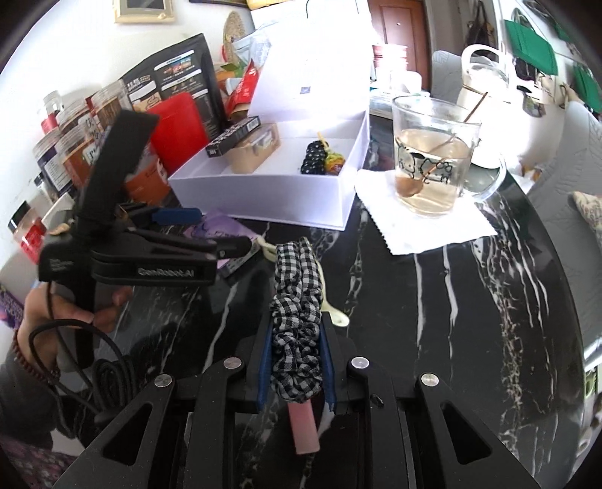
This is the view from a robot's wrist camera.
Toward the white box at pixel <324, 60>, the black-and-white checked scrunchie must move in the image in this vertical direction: up.
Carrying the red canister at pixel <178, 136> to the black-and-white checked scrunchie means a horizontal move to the right in the frame.
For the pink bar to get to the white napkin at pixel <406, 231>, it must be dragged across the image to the right.
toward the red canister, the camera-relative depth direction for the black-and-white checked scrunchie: farther
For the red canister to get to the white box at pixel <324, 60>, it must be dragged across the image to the right.
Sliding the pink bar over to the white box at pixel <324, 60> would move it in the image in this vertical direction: up.
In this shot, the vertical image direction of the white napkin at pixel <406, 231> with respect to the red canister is down.
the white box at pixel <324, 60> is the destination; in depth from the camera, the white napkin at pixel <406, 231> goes farther
